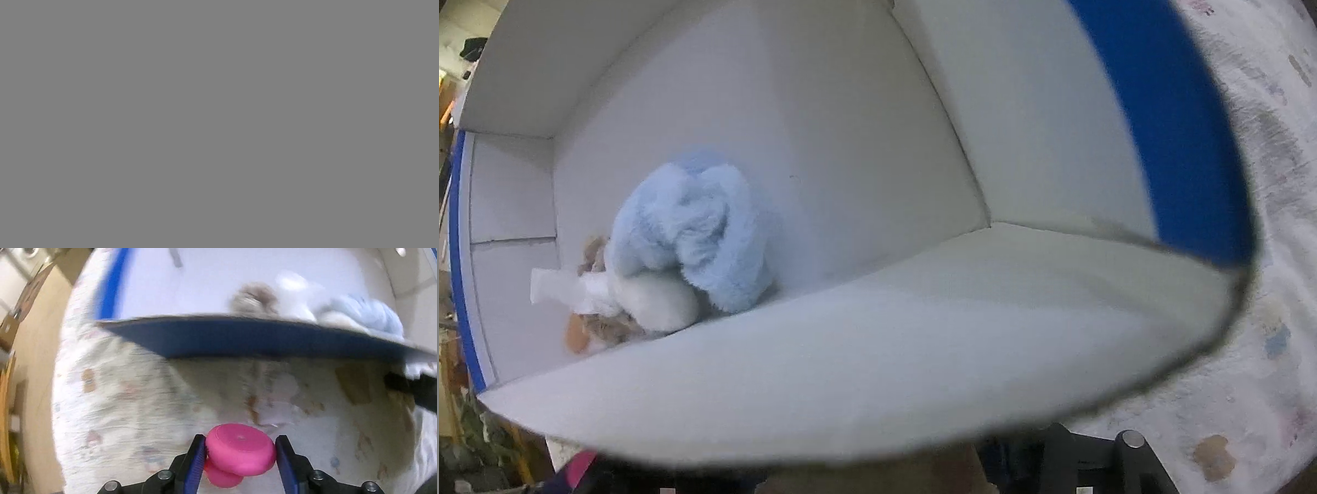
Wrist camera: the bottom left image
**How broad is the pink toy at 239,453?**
4.1 cm

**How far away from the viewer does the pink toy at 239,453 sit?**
The pink toy at 239,453 sits about 10.0 cm away.

